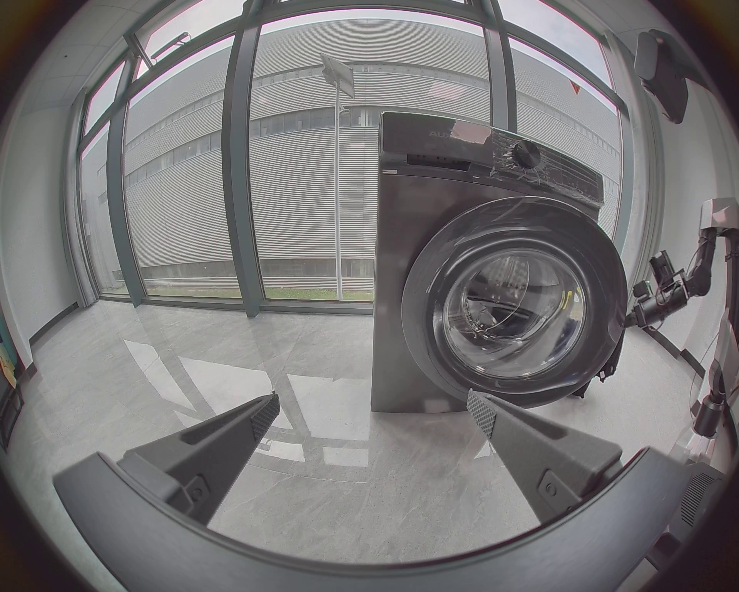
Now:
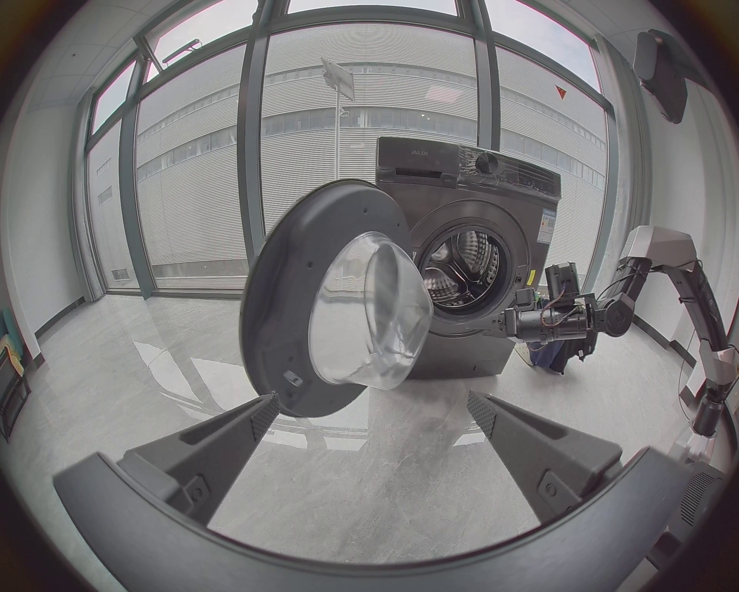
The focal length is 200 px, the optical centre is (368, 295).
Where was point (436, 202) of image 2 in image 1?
[462, 203]
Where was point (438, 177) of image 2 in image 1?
[465, 169]
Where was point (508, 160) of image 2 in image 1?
[550, 154]
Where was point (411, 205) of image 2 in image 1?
[428, 207]
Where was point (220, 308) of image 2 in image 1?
[208, 319]
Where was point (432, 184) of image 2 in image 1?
[458, 178]
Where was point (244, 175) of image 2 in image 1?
[230, 174]
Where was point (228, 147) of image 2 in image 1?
[215, 144]
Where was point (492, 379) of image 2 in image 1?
hidden
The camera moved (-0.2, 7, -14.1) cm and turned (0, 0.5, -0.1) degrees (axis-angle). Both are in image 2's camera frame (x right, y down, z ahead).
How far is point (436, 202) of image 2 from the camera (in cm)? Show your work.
In image 1: (462, 203)
Lens distortion: too large to triangulate
Depth by eye ≈ 48.7 cm
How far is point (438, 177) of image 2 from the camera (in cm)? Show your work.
In image 1: (465, 169)
Lens distortion: too large to triangulate
Depth by eye ≈ 45.5 cm
